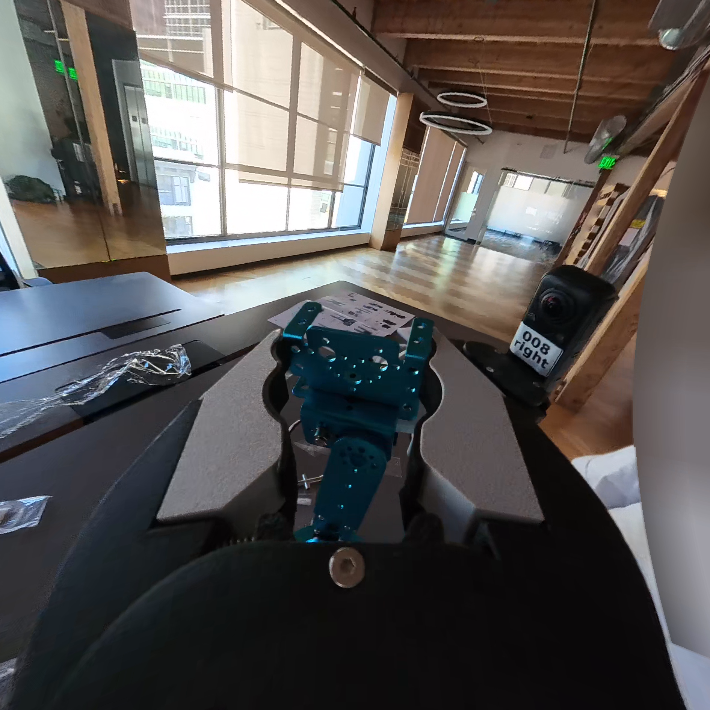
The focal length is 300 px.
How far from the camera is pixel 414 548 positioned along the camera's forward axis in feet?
0.172

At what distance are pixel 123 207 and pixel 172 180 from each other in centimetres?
111.4

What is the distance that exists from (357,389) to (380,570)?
3.17 inches

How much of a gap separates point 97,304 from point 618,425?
12.598 ft

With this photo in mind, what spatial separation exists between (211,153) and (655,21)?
4.096 metres

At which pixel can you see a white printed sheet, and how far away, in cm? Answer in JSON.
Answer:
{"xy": [361, 314], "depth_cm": 98.2}

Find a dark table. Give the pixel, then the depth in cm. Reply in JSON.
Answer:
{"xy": [94, 444], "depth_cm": 42.6}

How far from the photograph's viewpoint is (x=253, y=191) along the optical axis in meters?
4.226

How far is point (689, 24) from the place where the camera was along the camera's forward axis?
2213mm

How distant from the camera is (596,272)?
4033mm

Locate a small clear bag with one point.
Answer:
(17, 511)

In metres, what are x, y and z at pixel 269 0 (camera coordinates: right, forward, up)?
(-0.902, 3.222, 3.741)

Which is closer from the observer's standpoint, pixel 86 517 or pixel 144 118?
pixel 86 517

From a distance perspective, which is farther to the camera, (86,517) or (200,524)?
(86,517)

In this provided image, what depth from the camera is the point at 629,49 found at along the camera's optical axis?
401.6 cm

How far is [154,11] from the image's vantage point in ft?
8.417

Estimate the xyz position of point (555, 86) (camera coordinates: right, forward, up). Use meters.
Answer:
(3.284, 4.933, 4.381)

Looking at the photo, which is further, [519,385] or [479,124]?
[479,124]

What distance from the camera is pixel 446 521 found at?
68 millimetres

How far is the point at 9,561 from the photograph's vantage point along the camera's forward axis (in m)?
0.303
